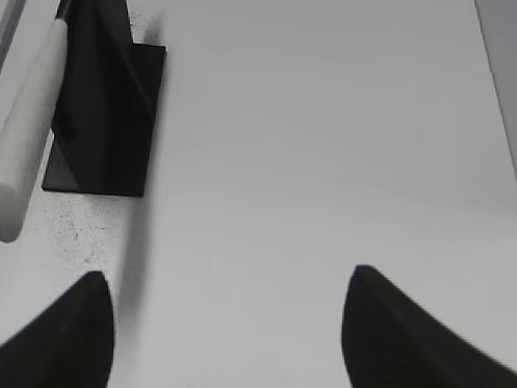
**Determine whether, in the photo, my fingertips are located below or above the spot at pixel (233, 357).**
above

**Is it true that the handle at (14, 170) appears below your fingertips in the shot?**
no

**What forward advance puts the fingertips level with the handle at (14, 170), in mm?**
approx. 126 mm

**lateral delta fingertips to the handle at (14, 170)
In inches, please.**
left by 3.9 in

